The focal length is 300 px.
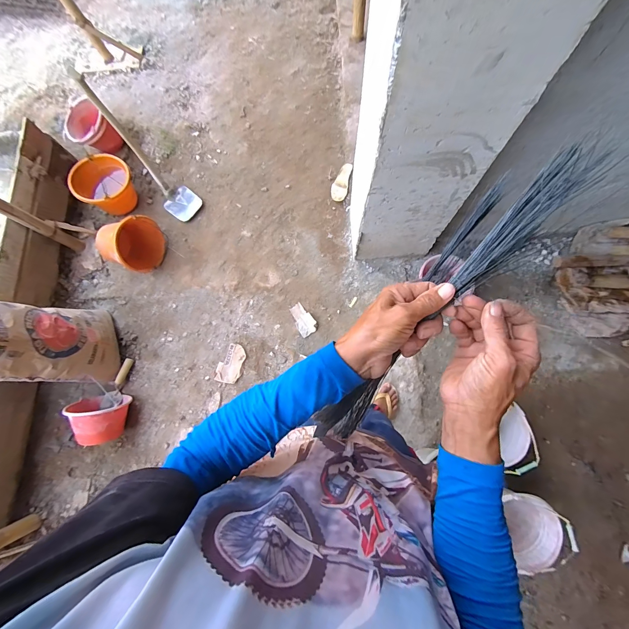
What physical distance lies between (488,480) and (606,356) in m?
1.585

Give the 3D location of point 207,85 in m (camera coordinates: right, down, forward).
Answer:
(-0.636, -1.362, 1.793)

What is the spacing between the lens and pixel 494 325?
1.013 feet

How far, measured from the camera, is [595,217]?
1.379 metres

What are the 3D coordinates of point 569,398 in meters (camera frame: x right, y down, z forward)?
(1.137, 0.374, 1.340)

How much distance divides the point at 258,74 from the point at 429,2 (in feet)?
5.659

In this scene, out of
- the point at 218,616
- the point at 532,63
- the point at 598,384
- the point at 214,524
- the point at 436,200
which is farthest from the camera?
the point at 598,384

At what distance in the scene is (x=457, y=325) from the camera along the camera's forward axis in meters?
0.340

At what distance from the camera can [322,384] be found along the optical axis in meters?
0.327

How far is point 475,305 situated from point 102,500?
0.403 metres

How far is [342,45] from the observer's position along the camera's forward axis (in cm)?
185.0

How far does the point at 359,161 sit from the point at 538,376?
1284mm

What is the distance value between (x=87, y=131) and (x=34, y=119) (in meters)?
0.609

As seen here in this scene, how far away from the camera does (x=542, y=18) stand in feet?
1.741

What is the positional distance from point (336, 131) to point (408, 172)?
1.007 metres

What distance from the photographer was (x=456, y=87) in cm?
64.7

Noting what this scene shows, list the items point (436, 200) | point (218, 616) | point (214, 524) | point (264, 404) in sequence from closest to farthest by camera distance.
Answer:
point (218, 616)
point (214, 524)
point (264, 404)
point (436, 200)

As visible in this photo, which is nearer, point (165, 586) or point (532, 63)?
point (165, 586)

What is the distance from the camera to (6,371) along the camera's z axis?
1.085 metres

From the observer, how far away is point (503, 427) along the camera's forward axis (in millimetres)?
1204

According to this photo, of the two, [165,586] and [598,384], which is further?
[598,384]

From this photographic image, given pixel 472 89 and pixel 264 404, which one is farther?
pixel 472 89

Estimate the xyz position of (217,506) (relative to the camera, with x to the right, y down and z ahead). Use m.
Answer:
(-0.089, 0.176, 0.275)
